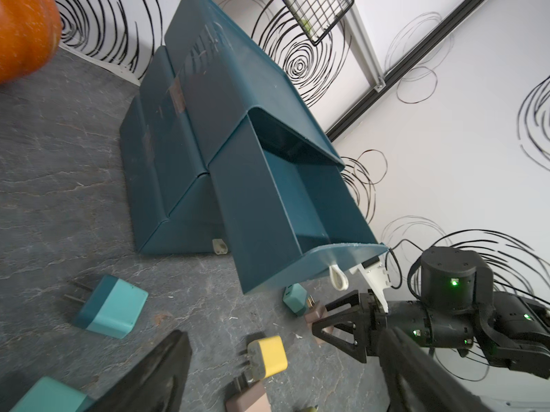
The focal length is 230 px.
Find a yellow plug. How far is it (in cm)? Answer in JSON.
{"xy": [267, 355], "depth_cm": 29.9}
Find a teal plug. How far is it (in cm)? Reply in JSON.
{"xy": [109, 313], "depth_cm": 20.5}
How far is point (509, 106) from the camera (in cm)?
62.6
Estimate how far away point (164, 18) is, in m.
0.44
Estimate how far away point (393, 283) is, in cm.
74.5
